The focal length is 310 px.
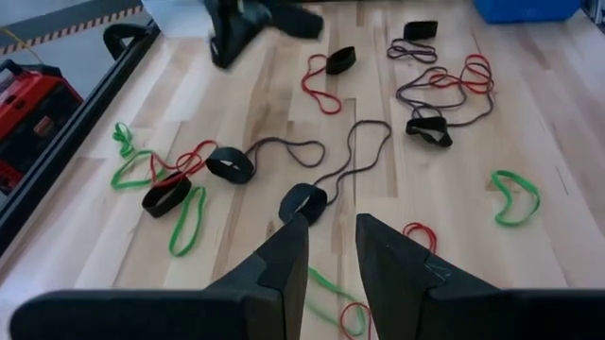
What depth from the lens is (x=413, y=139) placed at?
1.175 feet

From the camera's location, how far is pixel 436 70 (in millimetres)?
429

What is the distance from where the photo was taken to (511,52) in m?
0.438

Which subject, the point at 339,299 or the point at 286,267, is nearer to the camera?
the point at 286,267

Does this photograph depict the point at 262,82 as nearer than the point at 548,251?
No

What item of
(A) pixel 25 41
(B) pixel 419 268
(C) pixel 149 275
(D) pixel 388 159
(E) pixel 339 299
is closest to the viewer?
(B) pixel 419 268

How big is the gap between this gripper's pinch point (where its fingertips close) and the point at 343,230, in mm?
193

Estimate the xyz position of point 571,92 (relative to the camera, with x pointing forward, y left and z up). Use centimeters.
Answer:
(38.2, -33.5, 10.2)

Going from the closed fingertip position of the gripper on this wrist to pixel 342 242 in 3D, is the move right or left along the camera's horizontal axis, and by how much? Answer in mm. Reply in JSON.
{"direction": "right", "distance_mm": 25}

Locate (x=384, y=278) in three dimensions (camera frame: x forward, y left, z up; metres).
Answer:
(0.078, -0.020, -0.027)

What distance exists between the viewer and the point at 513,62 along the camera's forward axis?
0.425 m

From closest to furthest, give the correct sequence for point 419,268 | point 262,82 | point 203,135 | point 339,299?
point 419,268, point 339,299, point 203,135, point 262,82

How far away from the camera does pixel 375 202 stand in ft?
1.026

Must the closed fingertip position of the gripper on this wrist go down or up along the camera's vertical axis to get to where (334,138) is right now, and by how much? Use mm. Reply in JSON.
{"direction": "up", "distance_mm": 61}

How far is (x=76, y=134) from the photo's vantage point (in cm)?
39.4

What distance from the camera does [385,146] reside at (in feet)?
1.164

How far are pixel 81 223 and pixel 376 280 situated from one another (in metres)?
0.356

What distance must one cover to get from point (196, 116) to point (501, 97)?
399 mm

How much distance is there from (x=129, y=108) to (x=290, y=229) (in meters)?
0.439

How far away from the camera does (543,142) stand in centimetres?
33.9

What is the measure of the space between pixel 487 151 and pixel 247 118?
29.0 centimetres

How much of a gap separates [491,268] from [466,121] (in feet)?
0.598

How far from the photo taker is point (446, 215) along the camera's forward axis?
11.68 inches

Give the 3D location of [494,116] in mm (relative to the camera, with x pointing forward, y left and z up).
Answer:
(368, -230, 68)

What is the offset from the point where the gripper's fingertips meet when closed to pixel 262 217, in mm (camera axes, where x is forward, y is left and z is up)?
(204, 54, -27)

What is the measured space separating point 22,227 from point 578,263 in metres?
0.545

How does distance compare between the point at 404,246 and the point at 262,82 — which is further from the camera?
the point at 262,82
